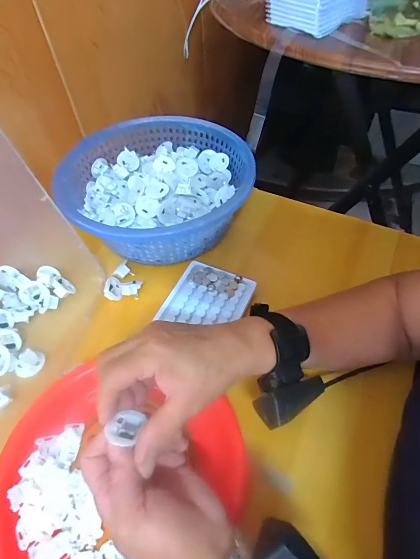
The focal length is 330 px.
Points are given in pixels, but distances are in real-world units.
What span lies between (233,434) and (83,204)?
0.38 metres

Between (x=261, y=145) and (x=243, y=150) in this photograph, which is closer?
(x=243, y=150)

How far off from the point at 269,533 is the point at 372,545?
13.8cm

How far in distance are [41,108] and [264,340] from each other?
18.73 inches

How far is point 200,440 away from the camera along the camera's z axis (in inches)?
13.80

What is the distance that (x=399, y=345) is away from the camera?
336mm

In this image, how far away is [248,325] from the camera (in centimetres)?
30.5

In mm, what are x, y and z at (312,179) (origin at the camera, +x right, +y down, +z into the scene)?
(438, -427, 1386)

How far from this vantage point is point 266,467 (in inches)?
13.48

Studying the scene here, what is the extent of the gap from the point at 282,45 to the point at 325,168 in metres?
0.97

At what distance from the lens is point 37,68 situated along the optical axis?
0.47m

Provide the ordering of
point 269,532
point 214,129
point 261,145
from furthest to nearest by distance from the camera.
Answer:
1. point 261,145
2. point 214,129
3. point 269,532

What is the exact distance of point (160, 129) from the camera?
56.4cm

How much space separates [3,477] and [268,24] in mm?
656

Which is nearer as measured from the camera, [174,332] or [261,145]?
[174,332]

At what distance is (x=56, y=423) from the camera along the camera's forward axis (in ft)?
1.19

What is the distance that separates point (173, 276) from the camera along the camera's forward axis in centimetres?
48.7

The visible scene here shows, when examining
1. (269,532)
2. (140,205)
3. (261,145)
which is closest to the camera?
(269,532)

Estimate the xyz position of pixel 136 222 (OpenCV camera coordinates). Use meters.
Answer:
(-0.101, -0.080, 0.462)

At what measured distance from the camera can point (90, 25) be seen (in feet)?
1.71

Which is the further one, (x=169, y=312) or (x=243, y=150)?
(x=243, y=150)

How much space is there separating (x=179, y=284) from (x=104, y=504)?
0.26m

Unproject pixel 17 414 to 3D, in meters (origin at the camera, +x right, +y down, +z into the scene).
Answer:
(-0.212, 0.149, 0.378)
